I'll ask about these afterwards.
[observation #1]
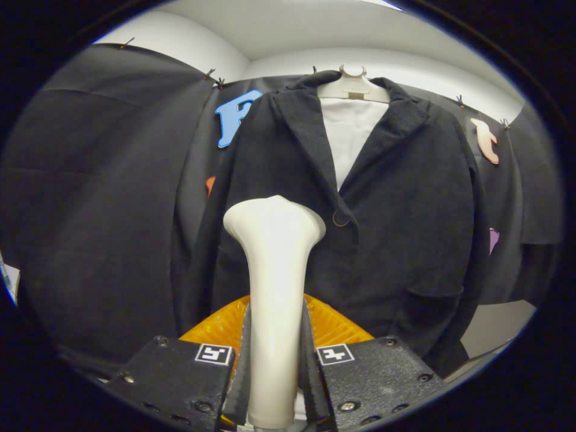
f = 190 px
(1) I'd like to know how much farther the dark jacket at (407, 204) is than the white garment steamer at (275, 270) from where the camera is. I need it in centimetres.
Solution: 6.2
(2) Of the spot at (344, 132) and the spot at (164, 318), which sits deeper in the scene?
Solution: spot at (164, 318)
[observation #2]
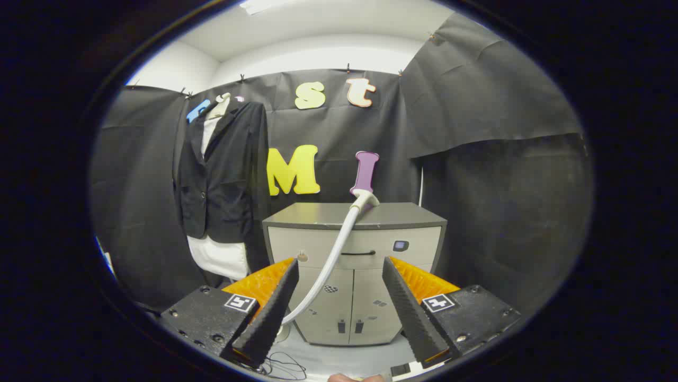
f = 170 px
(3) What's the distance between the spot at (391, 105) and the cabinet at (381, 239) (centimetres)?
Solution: 93.5
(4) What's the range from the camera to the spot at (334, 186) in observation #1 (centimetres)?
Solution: 20.5
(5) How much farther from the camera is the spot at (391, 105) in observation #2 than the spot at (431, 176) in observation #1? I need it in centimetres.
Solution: 73.5
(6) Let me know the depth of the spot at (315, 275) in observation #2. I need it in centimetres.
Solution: 46.4
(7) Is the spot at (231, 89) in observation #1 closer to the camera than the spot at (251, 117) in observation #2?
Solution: no
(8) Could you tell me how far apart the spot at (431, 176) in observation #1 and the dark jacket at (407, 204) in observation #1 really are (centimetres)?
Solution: 5.9
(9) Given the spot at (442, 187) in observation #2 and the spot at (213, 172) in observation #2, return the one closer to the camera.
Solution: spot at (213, 172) in observation #2
